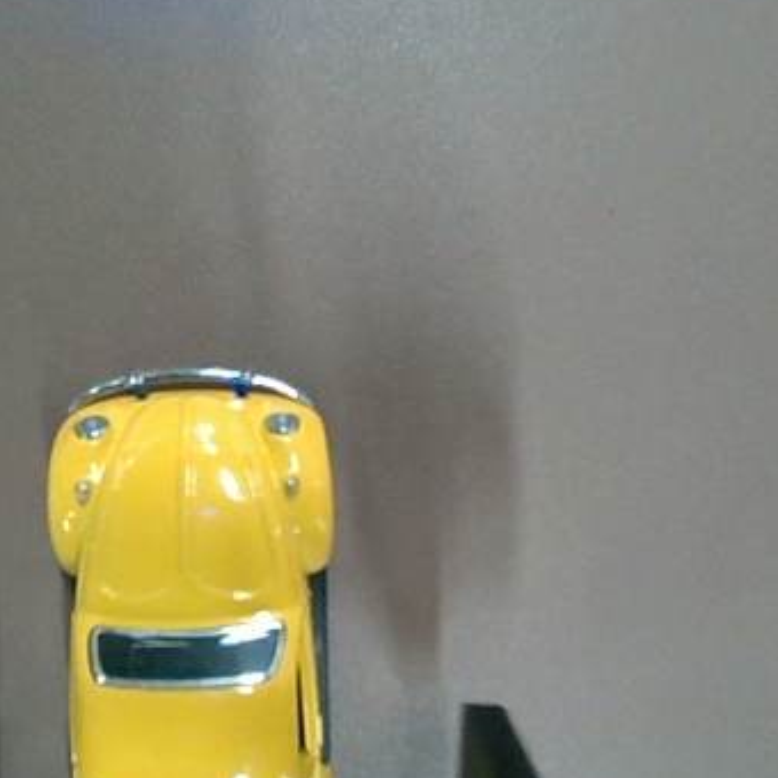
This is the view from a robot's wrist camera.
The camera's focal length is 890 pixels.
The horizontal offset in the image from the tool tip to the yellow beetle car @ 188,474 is 5 millimetres to the left.
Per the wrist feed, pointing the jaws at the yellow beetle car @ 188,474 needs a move up.
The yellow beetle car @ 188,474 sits 132 millimetres from the camera.
